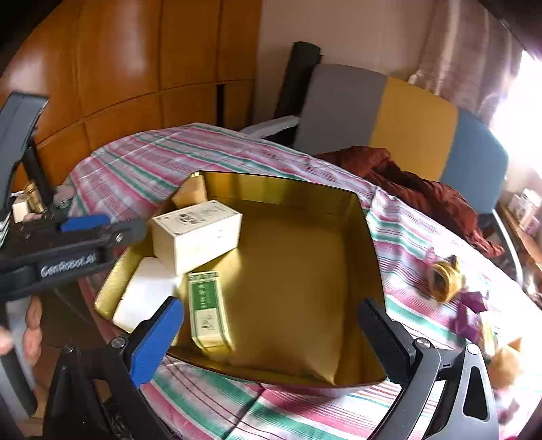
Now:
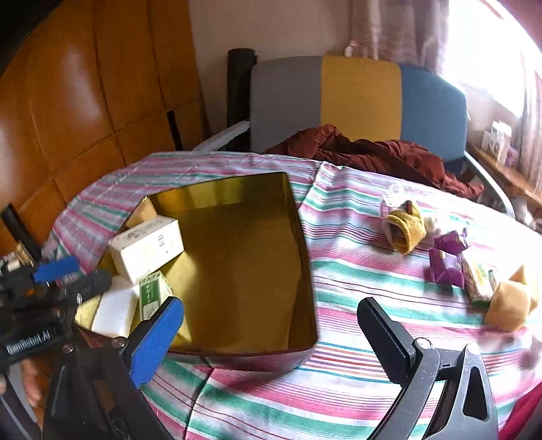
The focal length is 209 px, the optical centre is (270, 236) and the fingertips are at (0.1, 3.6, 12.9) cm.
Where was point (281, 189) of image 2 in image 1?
[346, 209]
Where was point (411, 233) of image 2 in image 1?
[451, 286]
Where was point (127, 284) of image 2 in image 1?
[167, 273]
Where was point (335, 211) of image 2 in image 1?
[388, 244]
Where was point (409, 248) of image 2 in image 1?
[445, 299]
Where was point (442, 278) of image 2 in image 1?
[463, 331]
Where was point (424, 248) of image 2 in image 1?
[453, 300]
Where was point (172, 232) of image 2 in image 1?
[232, 226]
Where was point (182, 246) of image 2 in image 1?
[236, 243]
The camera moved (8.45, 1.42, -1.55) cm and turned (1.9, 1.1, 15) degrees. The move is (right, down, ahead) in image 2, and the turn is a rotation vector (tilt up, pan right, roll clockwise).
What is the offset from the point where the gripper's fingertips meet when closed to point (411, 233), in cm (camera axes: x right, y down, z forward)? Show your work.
Same point in image 1: (451, 286)
Lens distortion: too large to triangulate
Depth by eye: about 22.9 cm
Right of the camera: about 18.7 cm
Down from the camera: about -0.4 cm
Offset = (right, down, depth) - fingertips = (18.7, -0.4, 22.9) - (0.1, 3.6, 12.9) = (18.6, -4.0, 10.0) cm
Between the fingers? no
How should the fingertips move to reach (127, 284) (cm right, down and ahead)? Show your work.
Same point in image 1: (167, 273)
Lens distortion: too large to triangulate
Depth by eye: about 22.6 cm
Right of the camera: about -19.1 cm
Down from the camera: about 6.3 cm
Offset = (right, down, depth) - fingertips = (-19.1, 6.3, 22.6) - (0.1, 3.6, 12.9) = (-19.2, 2.7, 9.7) cm
Between the fingers? no
